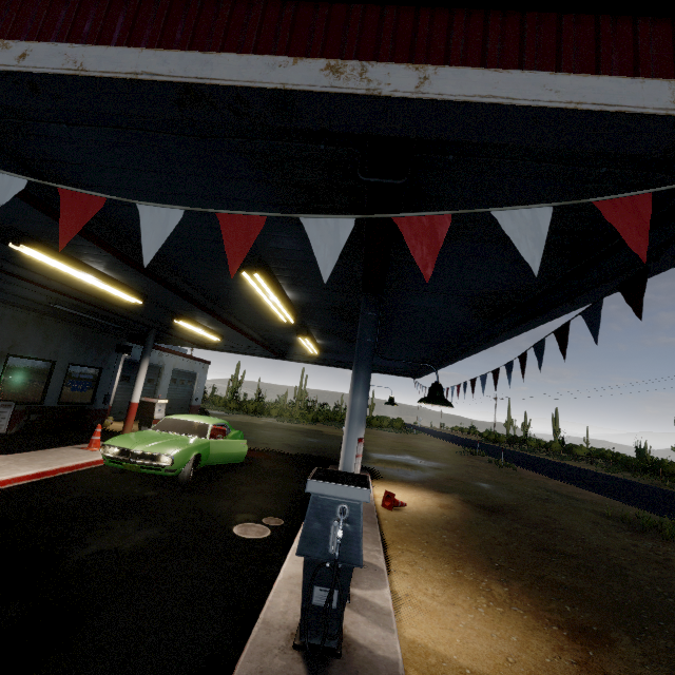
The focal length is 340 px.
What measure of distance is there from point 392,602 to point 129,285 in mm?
7444

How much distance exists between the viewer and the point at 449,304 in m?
5.41

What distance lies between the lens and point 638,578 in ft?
19.5

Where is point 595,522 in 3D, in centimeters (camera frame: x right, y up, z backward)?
(737, -529, -965)

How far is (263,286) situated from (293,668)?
14.4ft

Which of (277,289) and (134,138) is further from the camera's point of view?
(277,289)

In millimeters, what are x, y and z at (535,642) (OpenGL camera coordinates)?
(2346, -3622, -4004)

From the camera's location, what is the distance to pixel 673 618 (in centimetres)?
475

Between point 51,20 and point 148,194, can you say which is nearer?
point 51,20

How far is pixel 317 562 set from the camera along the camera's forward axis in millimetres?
3291

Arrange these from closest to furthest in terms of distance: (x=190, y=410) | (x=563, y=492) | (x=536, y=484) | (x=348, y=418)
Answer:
(x=348, y=418)
(x=563, y=492)
(x=536, y=484)
(x=190, y=410)

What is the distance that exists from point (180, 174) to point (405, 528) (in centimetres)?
774

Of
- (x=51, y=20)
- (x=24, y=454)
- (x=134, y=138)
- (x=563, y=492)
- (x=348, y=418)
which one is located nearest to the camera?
(x=51, y=20)

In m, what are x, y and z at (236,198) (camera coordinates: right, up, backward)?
(-0.98, 1.35, -3.28)

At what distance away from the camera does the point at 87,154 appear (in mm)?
2936

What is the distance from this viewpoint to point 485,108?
5.36ft

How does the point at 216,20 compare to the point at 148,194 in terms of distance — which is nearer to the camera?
the point at 216,20

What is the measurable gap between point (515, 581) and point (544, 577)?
68 cm

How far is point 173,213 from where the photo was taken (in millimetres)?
1888

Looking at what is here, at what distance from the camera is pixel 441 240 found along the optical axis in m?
1.76

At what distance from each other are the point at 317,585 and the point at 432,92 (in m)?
4.00

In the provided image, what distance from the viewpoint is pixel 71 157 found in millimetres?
3014

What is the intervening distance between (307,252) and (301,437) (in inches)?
820
